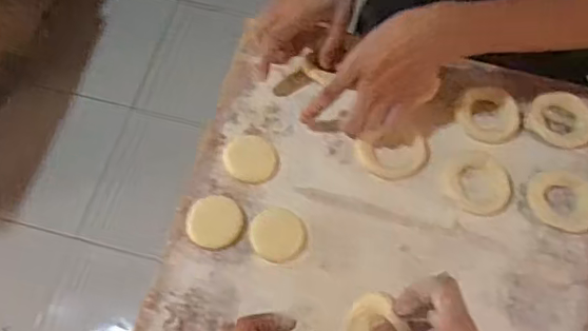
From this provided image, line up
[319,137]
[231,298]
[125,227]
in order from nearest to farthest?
[231,298] < [319,137] < [125,227]

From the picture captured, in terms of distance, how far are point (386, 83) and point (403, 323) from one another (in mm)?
246

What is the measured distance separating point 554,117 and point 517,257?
16.8 centimetres

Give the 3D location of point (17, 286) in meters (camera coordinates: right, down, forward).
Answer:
(-0.685, 0.299, 1.512)

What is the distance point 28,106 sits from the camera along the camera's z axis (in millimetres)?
1707

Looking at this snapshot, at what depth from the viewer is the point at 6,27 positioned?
1663mm

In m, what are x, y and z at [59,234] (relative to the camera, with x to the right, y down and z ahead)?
(-0.616, 0.181, 1.606)

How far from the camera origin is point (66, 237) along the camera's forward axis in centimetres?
161.2

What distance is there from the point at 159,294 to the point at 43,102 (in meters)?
1.307

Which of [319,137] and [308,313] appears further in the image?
[319,137]

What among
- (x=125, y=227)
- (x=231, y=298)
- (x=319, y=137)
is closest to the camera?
(x=231, y=298)

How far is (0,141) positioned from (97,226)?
1.062 ft

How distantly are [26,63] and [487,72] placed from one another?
1.406m

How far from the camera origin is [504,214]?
620 mm

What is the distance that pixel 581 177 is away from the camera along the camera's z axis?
634 millimetres

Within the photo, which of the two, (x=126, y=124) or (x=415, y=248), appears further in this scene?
(x=126, y=124)

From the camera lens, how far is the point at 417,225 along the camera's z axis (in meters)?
0.619

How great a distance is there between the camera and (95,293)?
62.61 inches

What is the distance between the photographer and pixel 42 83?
1725 millimetres

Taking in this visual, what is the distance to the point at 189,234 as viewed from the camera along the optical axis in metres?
0.613

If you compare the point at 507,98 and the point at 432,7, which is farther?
the point at 507,98

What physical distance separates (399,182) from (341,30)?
0.176 metres

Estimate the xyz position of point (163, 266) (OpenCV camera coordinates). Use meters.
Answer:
(-0.129, 0.100, 0.606)
